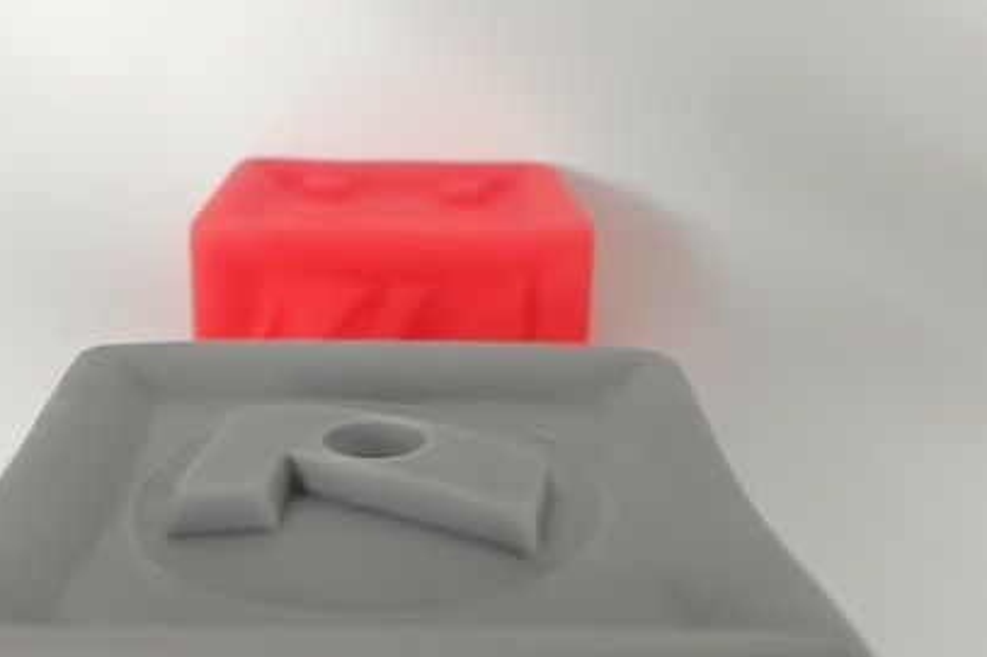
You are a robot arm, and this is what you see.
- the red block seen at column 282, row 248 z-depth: 16cm
